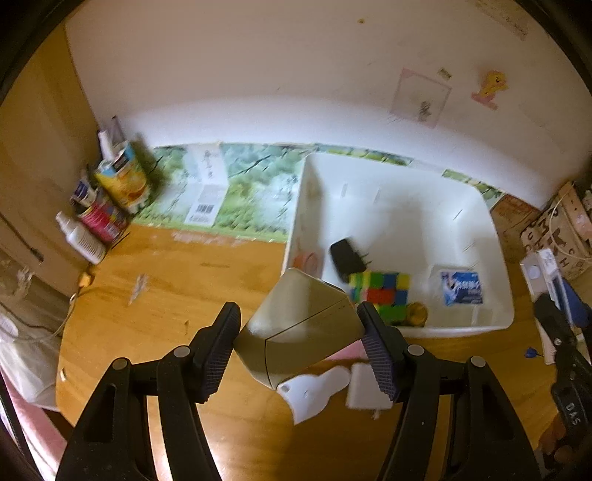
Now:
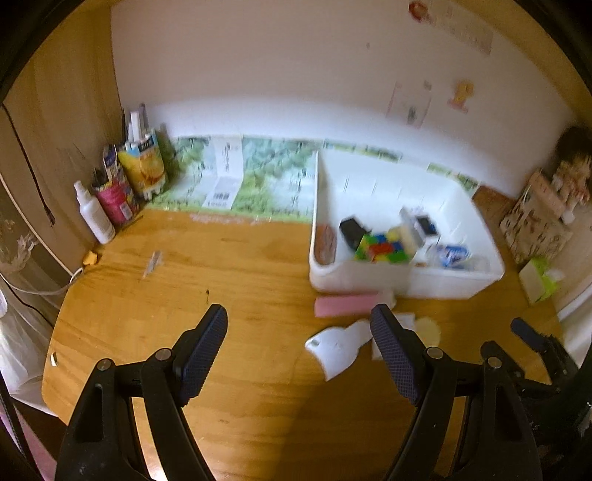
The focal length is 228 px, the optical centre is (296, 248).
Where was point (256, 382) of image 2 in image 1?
[230, 415]
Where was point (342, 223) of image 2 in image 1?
[333, 244]
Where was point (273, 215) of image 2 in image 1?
[257, 233]
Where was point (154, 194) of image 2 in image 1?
[140, 208]
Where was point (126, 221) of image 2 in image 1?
[114, 239]
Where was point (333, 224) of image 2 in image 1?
[323, 243]
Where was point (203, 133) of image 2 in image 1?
[179, 142]
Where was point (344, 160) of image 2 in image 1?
[340, 165]
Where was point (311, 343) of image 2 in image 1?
[282, 388]
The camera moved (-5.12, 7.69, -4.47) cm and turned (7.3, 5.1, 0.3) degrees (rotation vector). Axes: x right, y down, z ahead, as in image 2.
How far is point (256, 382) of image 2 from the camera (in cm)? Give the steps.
Same point in image 1: (230, 415)
Lens distortion: too large to triangulate
Depth ≈ 22.4 cm
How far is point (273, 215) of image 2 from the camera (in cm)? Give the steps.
Same point in image 1: (257, 233)
Lens distortion: small
Corrected for the turn = (257, 233) rotated by (-7.3, -5.1, -0.3) degrees = (236, 262)
Shift in y = 262 − 215 = 47 px
Pixels from centre = 262 − 248 = 14 px
Depth = (focal length × move down − pixels from centre × move ahead) / shift = (228 × 7.69 − 14 × (-4.47)) / 47 = (1753.32 − (-62.58)) / 47 = 1815.9 / 47 = 38.6 cm
